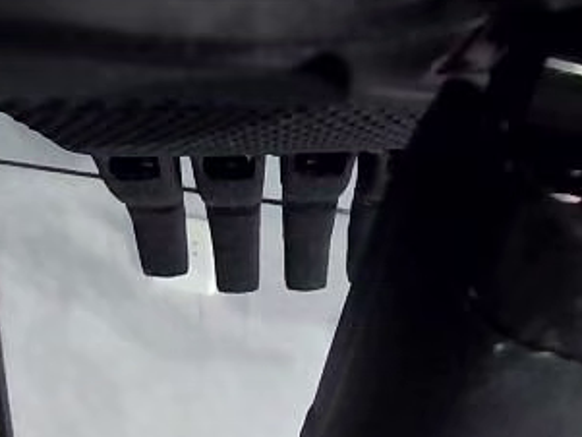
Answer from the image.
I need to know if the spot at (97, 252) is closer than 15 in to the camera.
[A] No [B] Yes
[A]
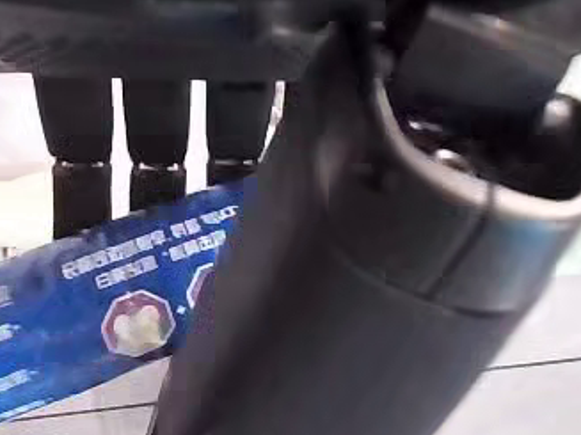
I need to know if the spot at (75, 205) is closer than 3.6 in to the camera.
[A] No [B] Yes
[A]
